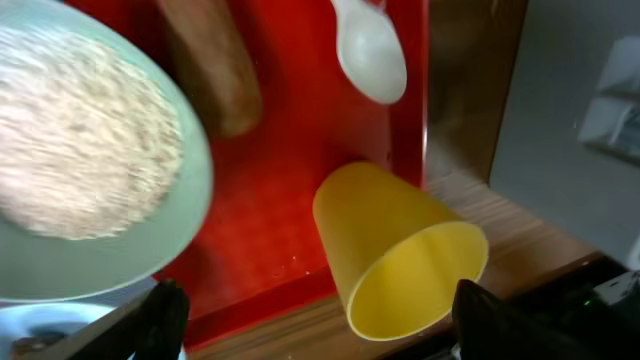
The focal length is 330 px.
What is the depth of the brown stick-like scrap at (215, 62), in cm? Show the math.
Real span ≈ 3.1 cm
Edge pixels: (175, 73), (249, 54)
Span in the image = √((249 - 175)² + (73 - 54)²) = 76 px
Distance = focal length · real span / span in the image = 330 · 3.1 / 76 = 13.5 cm
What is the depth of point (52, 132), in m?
0.135
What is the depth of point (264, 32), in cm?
15.5
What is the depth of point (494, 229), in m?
0.308
